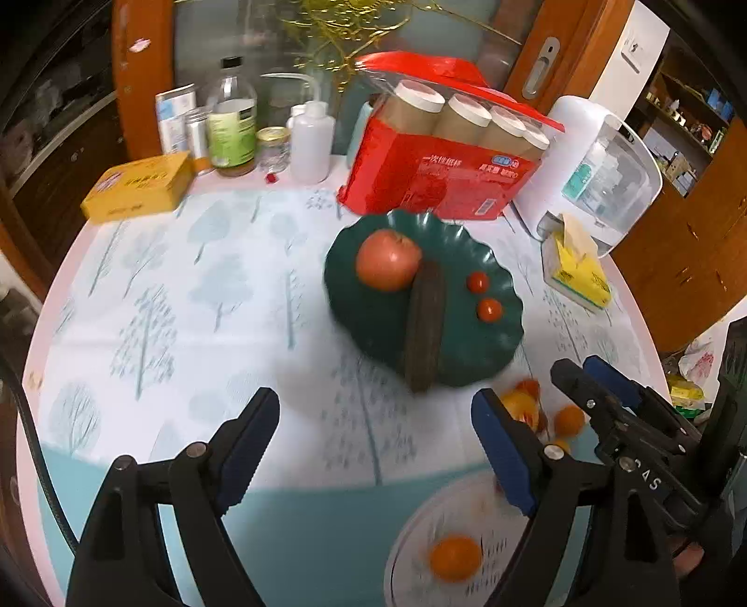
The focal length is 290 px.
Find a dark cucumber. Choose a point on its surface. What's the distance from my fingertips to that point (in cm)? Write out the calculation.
Where the fingertips would meet: at (371, 391), depth ≈ 13.1 cm
Dark cucumber: at (425, 327), depth ≈ 23.8 cm
Forward = object depth − fingertip depth = 23.8 − 13.1 = 10.7 cm
Right of the fingertips ≈ 4.5 cm
Down from the fingertips ≈ -2.6 cm
Distance = √(forward² + right² + down²) = √(10.7² + 4.5² + (-2.6)²) = 11.9 cm
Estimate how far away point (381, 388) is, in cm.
26.6
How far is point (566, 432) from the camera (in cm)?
25.7
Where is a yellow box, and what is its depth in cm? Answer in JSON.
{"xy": [140, 187], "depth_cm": 27.7}
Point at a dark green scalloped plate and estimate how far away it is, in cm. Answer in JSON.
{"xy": [495, 327], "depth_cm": 32.5}
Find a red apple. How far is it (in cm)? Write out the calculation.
Position in the image: (389, 261)
Edge pixels: (376, 289), (399, 233)
Size in pixels = √((399 − 376)² + (289 − 233)²) = 61 px
True size ≈ 6.4 cm
Depth = focal length × true size ÷ size in pixels = 290 × 6.4 ÷ 61 = 30.4 cm
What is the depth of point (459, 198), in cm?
37.7
